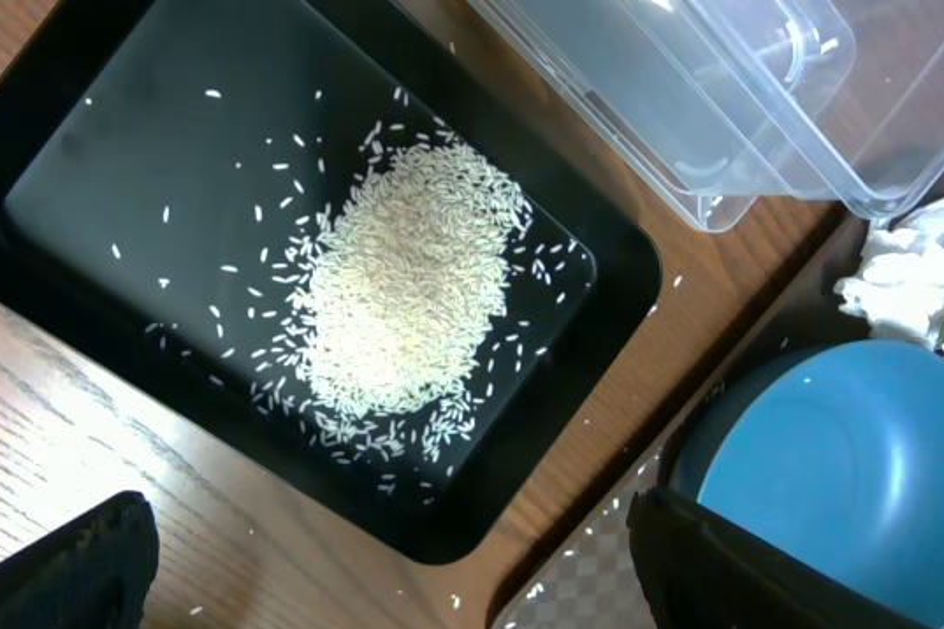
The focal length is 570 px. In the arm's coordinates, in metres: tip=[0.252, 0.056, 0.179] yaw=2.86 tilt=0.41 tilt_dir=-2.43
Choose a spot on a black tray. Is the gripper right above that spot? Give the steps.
Black tray: at (55, 178)
Spot straight below the gripper: (298, 343)
Offset right in the image ~ -0.104 m
Offset up in the image ~ 0.074 m
Image right, in the arm's axes = (cos(yaw), sin(yaw)) = (cos(2.86), sin(2.86)) = (-0.961, 0.278)
Image up, in the arm's axes = (-sin(yaw), cos(yaw)) = (-0.278, -0.961)
Move = offset right * image right + offset up * image up = -0.104 * (-0.961, 0.278) + 0.074 * (-0.278, -0.961) = (0.079, -0.100) m
New position = tip + move = (0.252, 0.056) + (0.079, -0.100) = (0.331, -0.044) m
Distance to move = sqrt(0.079**2 + (-0.100)**2) = 0.127 m
Lined up (within 0.02 m)? 0.127 >= 0.02, so no
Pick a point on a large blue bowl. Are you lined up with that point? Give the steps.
Large blue bowl: at (825, 480)
Spot straight below the gripper: (298, 343)
Offset right in the image ~ 0.320 m
Offset up in the image ~ -0.094 m
Image right, in the arm's axes = (cos(yaw), sin(yaw)) = (cos(2.86), sin(2.86)) = (-0.961, 0.278)
Image up, in the arm's axes = (-sin(yaw), cos(yaw)) = (-0.278, -0.961)
Move = offset right * image right + offset up * image up = 0.320 * (-0.961, 0.278) + (-0.094) * (-0.278, -0.961) = (-0.281, 0.179) m
New position = tip + move = (0.252, 0.056) + (-0.281, 0.179) = (-0.029, 0.235) m
Distance to move = sqrt((-0.281)**2 + 0.179**2) = 0.333 m
Lined up (within 0.02 m)? 0.333 >= 0.02, so no
